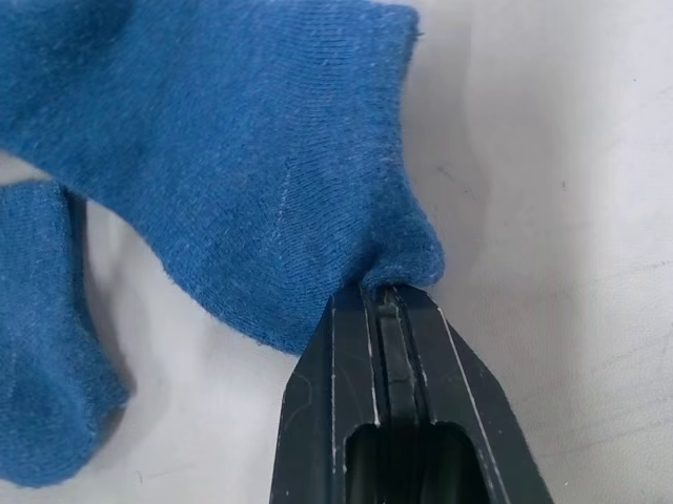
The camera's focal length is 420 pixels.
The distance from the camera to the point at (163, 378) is 11.7 centimetres.
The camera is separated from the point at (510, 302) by 9.3 centimetres.
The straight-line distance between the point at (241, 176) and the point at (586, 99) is 8.3 centimetres.
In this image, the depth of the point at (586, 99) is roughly 9.6 centimetres.
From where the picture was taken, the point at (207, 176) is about 9.9 centimetres away.
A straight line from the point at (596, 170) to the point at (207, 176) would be 9.0 centimetres long.
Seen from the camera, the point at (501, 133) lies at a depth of 9.9 centimetres.
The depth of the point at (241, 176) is 9.6 centimetres.
